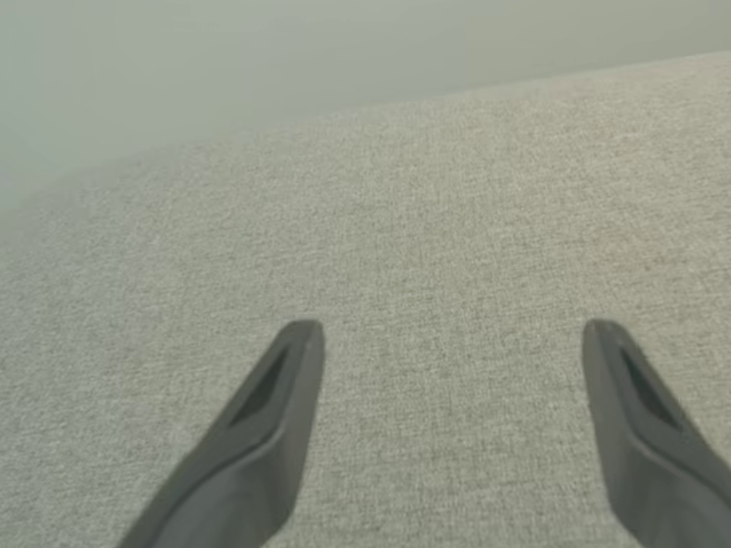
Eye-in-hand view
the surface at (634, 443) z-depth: 8.1 centimeters
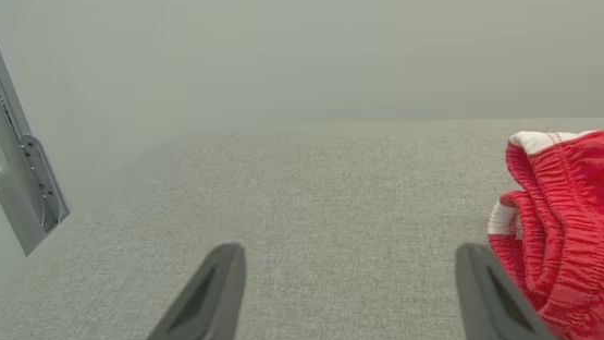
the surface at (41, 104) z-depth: 91.4 centimeters
